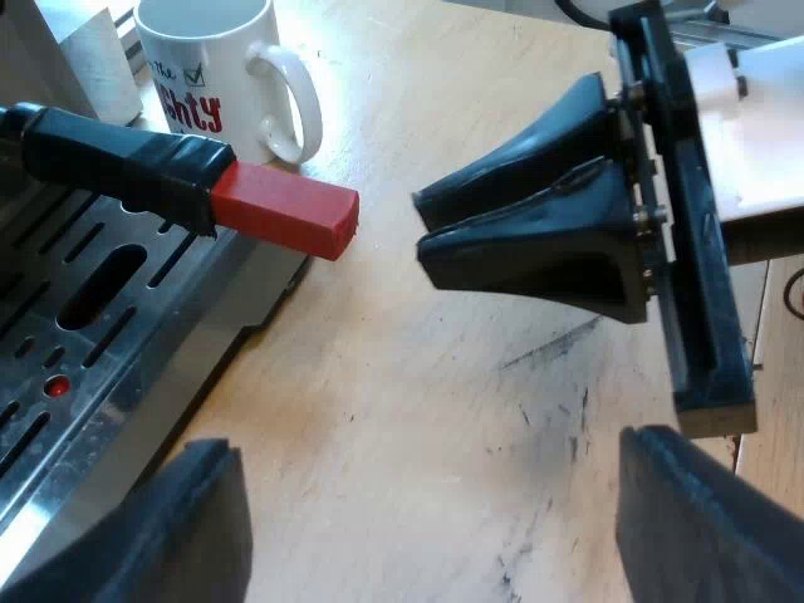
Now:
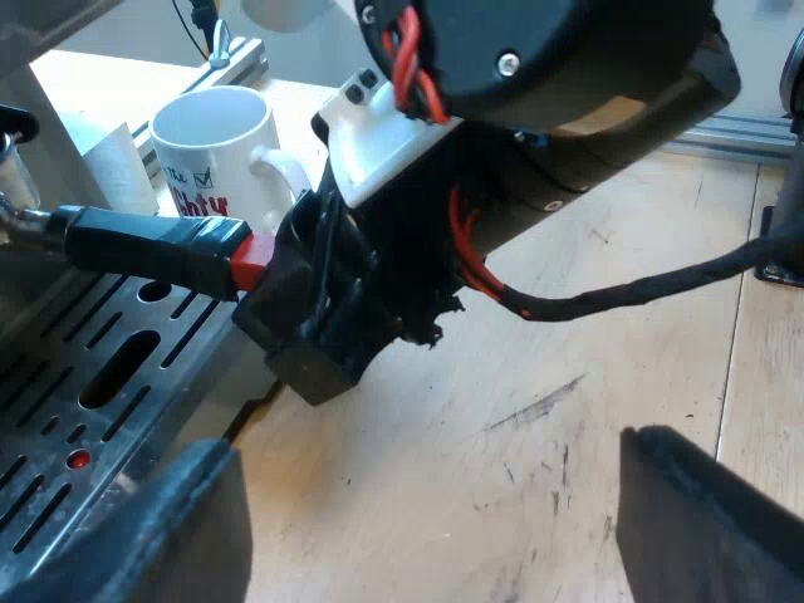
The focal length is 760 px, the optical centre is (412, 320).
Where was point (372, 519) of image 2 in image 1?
[377, 459]
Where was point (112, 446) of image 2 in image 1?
[94, 373]
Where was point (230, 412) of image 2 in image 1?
[225, 338]
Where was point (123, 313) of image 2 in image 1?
[105, 224]
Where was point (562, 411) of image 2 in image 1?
[582, 351]
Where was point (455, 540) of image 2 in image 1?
[465, 485]
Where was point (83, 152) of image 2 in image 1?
[60, 40]
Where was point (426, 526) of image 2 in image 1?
[435, 469]
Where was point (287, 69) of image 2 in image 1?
out of view
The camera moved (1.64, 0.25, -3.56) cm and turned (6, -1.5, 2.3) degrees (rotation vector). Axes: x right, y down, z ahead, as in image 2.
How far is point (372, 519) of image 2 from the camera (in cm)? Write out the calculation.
Match in image 1: (377, 459)
Lens distortion: small
Corrected for the turn = (377, 459) rotated by (-6, 1.5, -2.3) degrees = (404, 544)
Disparity in x = 404 - 372 = 32 px
Pixels from centre = 404 - 412 = -8 px
Depth = (focal length * move right - pixels from centre * move ahead) / disparity = (760 * 1.64 - (-8) * (-3.56)) / 32 = (1246.4 - 28.48) / 32 = 1217.92 / 32 = 38.1 cm
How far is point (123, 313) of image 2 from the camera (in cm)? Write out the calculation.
Match in image 1: (105, 224)
Lens distortion: small
Corrected for the turn = (105, 224) rotated by (-6, 1.5, -2.3) degrees = (128, 316)
Disparity in x = 128 - 123 = 5 px, too small to triangulate
Depth by eye: about 42.6 cm
